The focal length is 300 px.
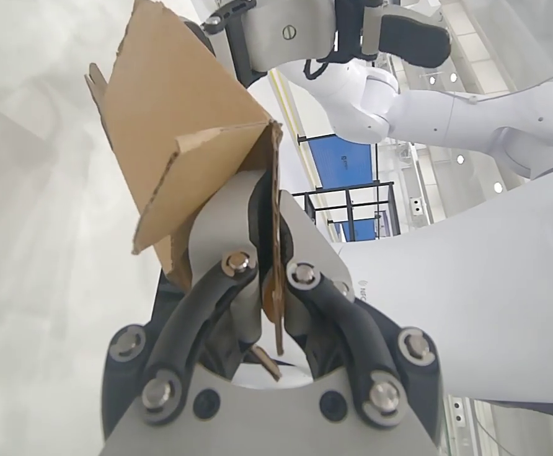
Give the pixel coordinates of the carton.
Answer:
(183, 109)

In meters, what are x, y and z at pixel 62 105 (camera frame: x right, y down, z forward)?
(-0.192, -0.109, 0.246)

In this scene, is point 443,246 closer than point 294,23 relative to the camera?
No

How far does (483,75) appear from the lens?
4299 mm

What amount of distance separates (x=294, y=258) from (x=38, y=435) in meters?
0.26

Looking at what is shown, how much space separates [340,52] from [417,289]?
0.30 meters

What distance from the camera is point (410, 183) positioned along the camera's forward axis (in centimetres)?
515.0

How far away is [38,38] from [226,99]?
0.800 ft

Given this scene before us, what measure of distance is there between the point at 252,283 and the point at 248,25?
15.3 centimetres

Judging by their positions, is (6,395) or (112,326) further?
(112,326)

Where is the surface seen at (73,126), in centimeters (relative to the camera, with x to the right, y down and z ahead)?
(-18.8, -9.3, 25.8)

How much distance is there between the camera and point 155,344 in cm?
7.1

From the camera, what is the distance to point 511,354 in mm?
306

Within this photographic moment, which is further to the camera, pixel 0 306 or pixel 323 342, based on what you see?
pixel 0 306

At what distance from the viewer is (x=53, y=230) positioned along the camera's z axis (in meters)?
0.24

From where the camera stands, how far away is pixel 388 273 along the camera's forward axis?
0.41 metres

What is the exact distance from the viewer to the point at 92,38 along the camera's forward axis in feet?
0.91

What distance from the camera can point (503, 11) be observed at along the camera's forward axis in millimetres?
3954
